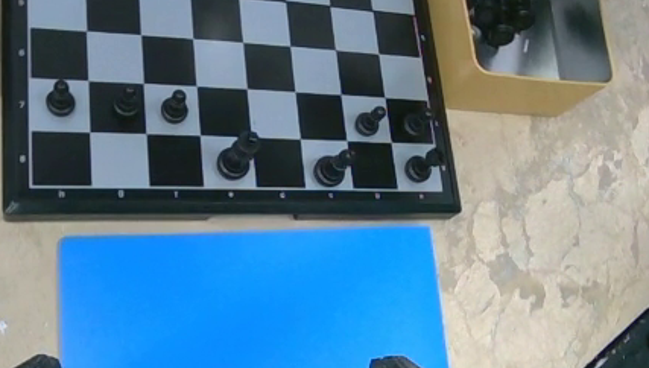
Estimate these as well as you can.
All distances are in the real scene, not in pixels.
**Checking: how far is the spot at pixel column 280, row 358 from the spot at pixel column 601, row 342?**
9.5in

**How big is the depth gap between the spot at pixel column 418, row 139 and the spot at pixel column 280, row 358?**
3.0in

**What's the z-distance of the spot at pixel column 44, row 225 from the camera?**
13.7in

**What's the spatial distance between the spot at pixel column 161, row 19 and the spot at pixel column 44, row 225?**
5.6in

